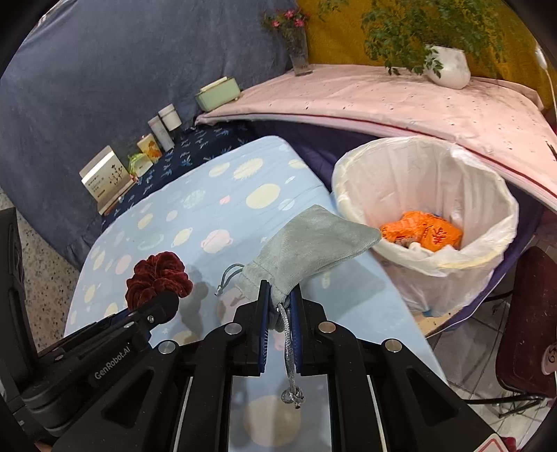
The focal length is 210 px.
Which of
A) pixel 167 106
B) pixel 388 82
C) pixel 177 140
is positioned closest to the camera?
pixel 388 82

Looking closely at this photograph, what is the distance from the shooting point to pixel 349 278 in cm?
19.1

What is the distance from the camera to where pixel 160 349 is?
0.06 metres

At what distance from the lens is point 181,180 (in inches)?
18.88

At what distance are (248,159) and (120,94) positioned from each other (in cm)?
83.8

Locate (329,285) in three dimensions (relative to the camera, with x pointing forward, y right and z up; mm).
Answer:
(194, 46, -48)

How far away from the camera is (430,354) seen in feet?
0.40

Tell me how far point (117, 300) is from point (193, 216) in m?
0.20

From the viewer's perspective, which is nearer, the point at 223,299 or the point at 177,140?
the point at 223,299

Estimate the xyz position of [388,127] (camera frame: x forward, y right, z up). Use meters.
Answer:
(0.313, 0.192, 0.188)

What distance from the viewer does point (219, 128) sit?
0.81 m

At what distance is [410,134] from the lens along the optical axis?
28.8 cm

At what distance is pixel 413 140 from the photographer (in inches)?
11.00

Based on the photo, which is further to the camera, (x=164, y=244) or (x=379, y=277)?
(x=164, y=244)

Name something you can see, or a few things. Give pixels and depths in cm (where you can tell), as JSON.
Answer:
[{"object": "white-lined trash bin", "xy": [480, 194]}, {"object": "pink-covered ledge", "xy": [400, 101], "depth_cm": 35.6}, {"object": "potted plant", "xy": [445, 66]}, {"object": "dark red chair", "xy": [533, 320]}, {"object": "flower vase", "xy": [297, 52], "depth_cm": 81.9}, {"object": "orange wrapper", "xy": [423, 233], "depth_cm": 33.3}]

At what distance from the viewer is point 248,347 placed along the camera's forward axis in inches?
2.80

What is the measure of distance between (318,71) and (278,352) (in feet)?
3.91

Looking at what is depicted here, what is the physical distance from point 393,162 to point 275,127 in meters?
0.56
